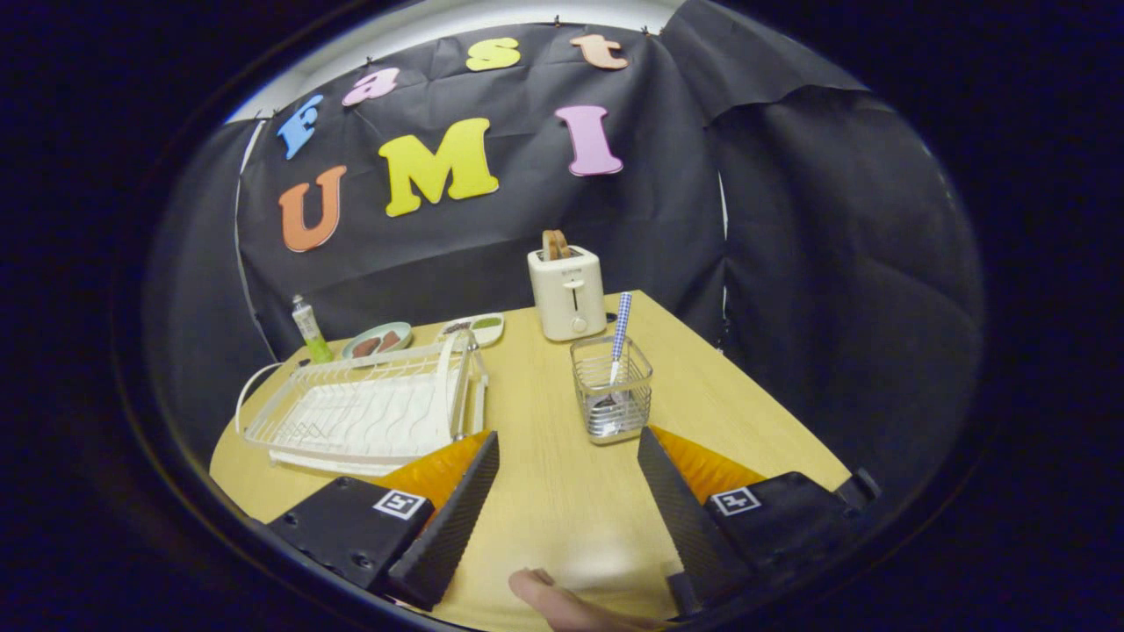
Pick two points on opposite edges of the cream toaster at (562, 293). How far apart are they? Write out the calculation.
Physical size ≈ 12.4 cm
Opposite edges: (533, 298), (601, 287)
Size in pixels = √((601 − 533)² + (298 − 287)²) = 69 px
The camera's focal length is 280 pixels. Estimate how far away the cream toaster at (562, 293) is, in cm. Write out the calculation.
Depth = focal length × physical size / size in pixels = 280 × 12.4 / 69 = 50.3 cm
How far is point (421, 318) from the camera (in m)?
0.777
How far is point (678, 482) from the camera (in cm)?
8.4
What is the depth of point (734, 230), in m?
0.780
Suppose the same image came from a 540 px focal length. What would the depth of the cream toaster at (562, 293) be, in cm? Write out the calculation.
Depth = focal length × physical size / size in pixels = 540 × 12.4 / 69 = 97.0 cm
